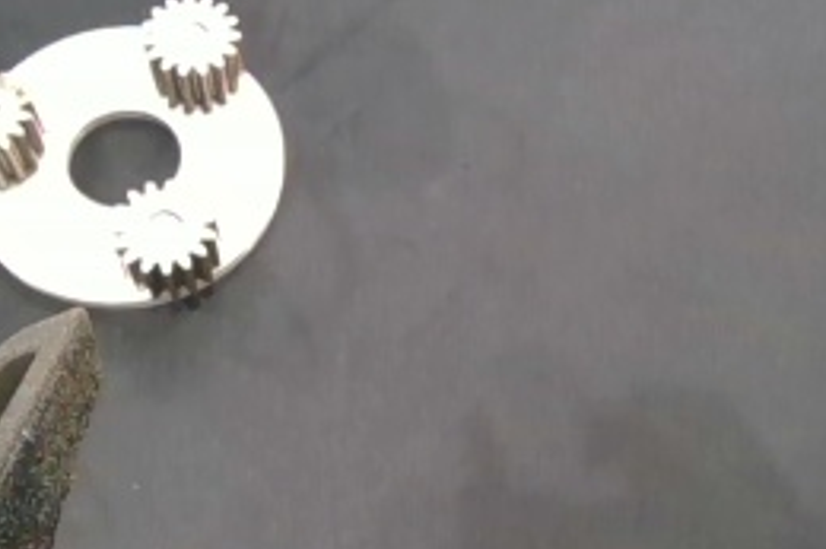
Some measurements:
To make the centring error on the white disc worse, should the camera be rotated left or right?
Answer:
right
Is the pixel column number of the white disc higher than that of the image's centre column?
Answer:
no
